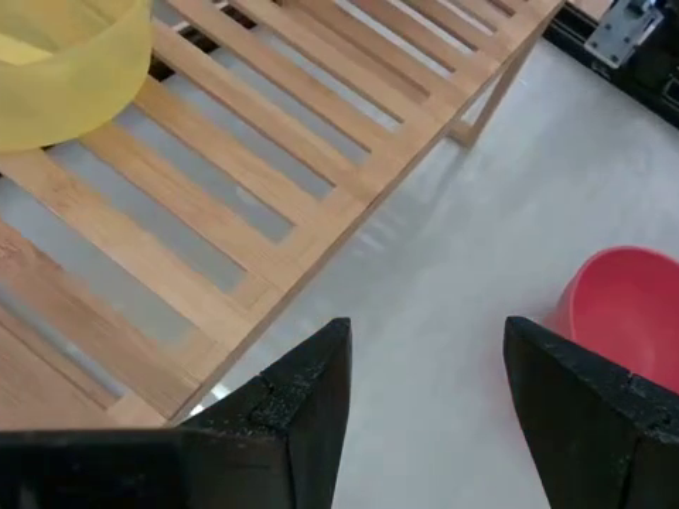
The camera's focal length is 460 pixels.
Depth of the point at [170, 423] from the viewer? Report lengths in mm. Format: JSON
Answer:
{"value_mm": 153}
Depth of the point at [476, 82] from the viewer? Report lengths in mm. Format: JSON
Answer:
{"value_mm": 249}
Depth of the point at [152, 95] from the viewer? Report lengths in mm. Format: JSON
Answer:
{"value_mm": 204}
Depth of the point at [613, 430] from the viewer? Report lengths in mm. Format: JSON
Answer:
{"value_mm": 60}
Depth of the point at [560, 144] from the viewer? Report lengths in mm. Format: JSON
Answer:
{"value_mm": 500}
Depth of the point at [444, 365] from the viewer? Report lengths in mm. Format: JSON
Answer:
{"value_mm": 356}
